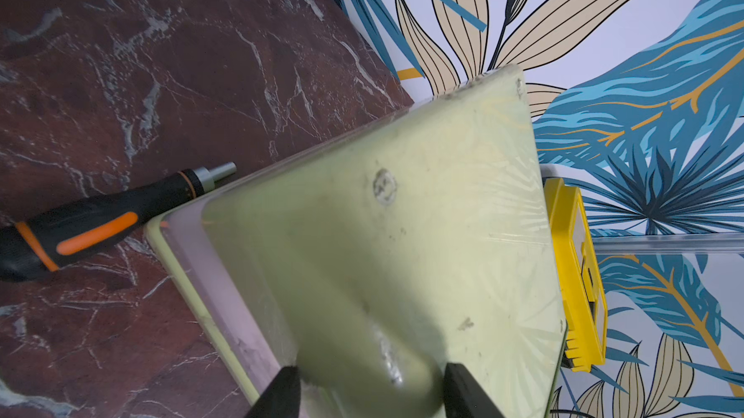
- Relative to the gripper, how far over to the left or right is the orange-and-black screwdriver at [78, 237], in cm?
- About 18.1 centimeters left, I think.
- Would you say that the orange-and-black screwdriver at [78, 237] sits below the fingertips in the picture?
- No.
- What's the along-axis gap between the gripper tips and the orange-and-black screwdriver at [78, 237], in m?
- 0.087 meters.
